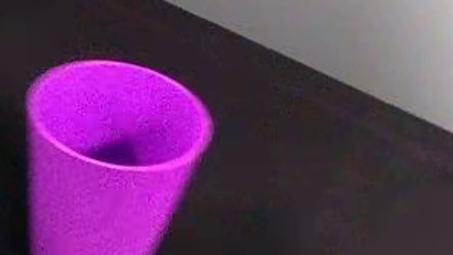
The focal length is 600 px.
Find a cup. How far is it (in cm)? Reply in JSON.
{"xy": [119, 136], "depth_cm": 25.4}
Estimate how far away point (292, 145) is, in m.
0.37
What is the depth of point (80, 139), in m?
0.25
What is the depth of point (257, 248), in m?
0.29
